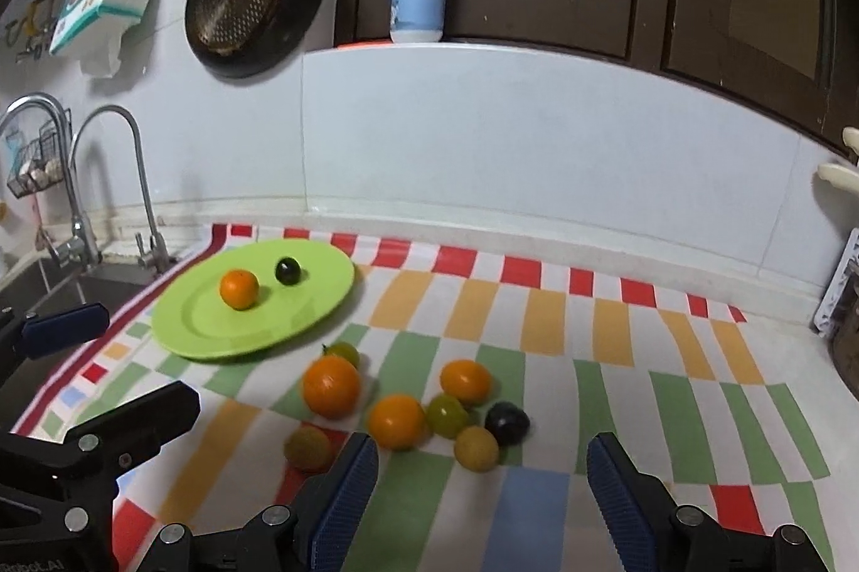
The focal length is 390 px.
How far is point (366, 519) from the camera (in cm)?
18.5
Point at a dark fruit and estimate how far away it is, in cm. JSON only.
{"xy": [287, 270], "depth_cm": 35.0}
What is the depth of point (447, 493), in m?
0.20
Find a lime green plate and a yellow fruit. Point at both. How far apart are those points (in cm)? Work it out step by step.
Lime green plate: at (182, 330), depth ~ 27.7 cm
Yellow fruit: at (475, 449), depth ~ 21.1 cm
Difference in the image plane ~ 28.0 cm
Depth difference = 27.7 - 21.1 = 6.6 cm
Total distance = sqrt(difference in the image plane**2 + depth difference**2) = sqrt(28.0**2 + 6.6**2) = 28.8 cm
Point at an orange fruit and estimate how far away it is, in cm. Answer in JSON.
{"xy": [239, 289], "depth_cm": 30.5}
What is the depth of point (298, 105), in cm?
36.1
